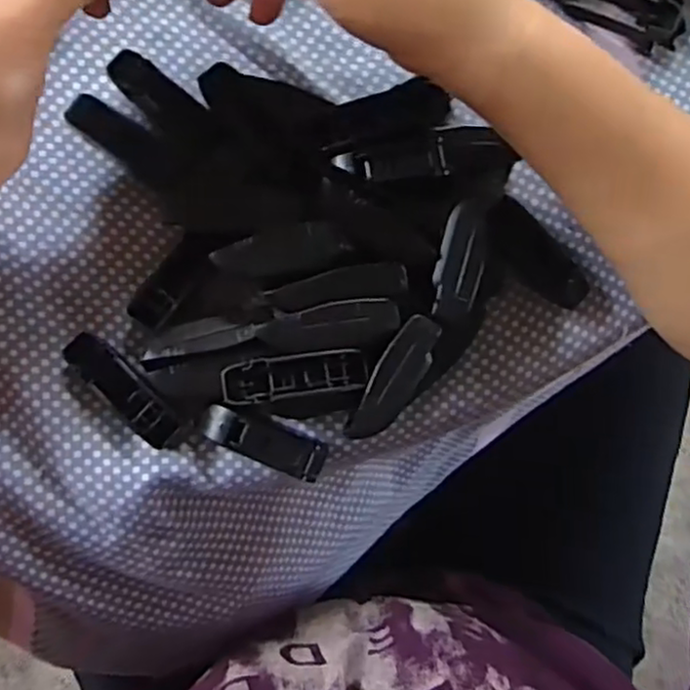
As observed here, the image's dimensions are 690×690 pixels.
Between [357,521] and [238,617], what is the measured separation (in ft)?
0.296

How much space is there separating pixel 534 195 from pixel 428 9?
0.120 meters

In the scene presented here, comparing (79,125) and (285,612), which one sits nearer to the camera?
(79,125)

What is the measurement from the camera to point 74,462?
0.289 metres

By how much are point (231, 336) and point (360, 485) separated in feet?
0.529

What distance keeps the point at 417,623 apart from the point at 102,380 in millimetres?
203

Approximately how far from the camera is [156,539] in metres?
0.309

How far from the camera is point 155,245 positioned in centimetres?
29.8

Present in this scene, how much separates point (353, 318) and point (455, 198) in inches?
2.57

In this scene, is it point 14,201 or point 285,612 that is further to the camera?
point 285,612

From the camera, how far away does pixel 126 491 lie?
29.1 centimetres

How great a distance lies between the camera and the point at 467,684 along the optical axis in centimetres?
30.7

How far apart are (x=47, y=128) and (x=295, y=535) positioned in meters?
0.233

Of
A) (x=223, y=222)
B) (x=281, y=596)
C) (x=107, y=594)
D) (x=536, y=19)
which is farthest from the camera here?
(x=281, y=596)

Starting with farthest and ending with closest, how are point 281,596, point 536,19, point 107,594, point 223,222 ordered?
1. point 281,596
2. point 107,594
3. point 223,222
4. point 536,19

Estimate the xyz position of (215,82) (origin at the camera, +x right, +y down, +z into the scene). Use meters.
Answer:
(-0.051, -0.103, 0.274)

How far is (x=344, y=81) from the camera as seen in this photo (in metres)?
0.309

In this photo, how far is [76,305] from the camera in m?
0.297

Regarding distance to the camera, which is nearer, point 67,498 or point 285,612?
point 67,498

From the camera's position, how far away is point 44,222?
0.974 ft

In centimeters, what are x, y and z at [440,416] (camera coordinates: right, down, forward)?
(4.2, 3.2, 31.0)

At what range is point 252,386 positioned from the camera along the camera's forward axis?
274mm

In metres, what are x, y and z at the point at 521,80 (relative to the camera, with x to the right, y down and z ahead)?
(0.058, -0.087, 0.231)
